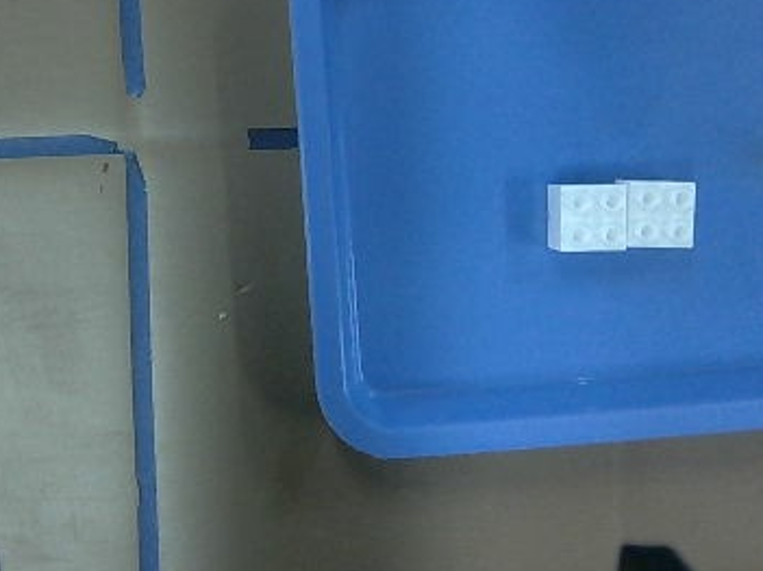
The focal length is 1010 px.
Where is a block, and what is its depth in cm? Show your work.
Pixel: (585, 213)
Opposite edges: (548, 218), (624, 218)
Size in pixels = 624 − 548 = 76 px
True size ≈ 3.6 cm
Depth = focal length × true size / size in pixels = 1010 × 3.6 / 76 = 47.8 cm
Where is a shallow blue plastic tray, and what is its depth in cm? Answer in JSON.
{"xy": [716, 29], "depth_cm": 50.2}
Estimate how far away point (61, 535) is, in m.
0.509
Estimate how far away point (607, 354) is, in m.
0.510
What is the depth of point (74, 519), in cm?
50.8
